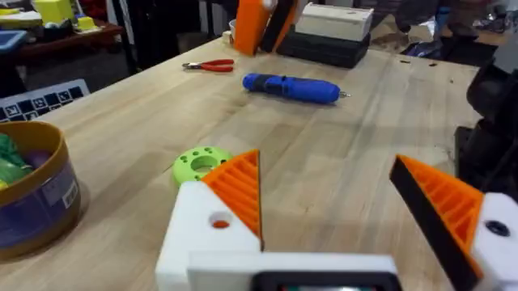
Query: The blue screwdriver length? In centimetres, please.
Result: It's 23.6 centimetres long.
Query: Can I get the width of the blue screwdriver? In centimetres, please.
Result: 4.3 centimetres wide.
